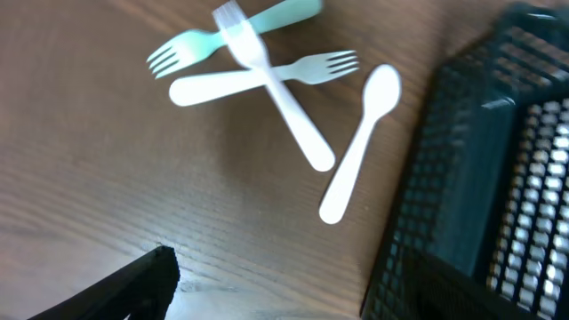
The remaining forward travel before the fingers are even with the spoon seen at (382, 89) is 20.3 centimeters.
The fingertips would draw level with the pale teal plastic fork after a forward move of 18.0 centimeters.
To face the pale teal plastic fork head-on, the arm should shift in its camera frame up.
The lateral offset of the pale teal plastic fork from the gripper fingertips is 7.6 centimeters left.
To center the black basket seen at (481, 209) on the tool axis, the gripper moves 19.7 centimeters right and 9.9 centimeters down.
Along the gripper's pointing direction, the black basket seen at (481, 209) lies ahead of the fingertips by 16.7 centimeters.
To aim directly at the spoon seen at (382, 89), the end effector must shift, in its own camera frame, up.
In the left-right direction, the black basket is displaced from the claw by 19.7 centimeters right.
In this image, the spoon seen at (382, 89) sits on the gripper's right.
